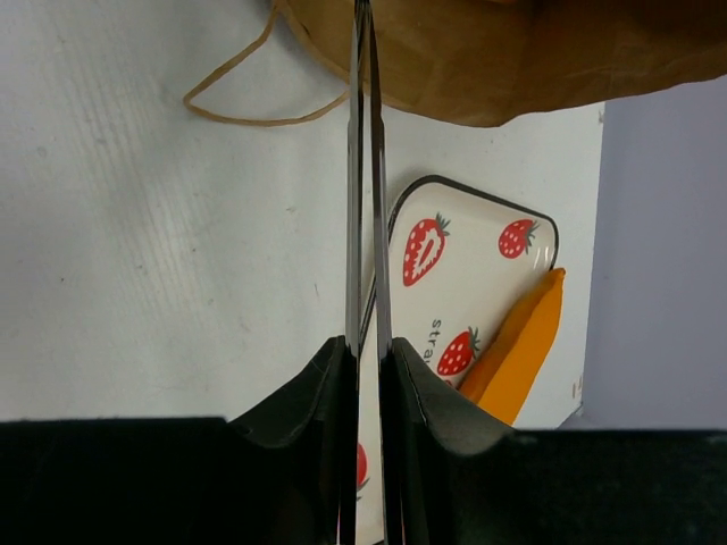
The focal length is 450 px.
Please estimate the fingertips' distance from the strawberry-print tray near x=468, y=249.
29.1cm
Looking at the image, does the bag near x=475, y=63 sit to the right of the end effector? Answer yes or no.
yes
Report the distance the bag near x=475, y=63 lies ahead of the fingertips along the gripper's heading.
19.4cm
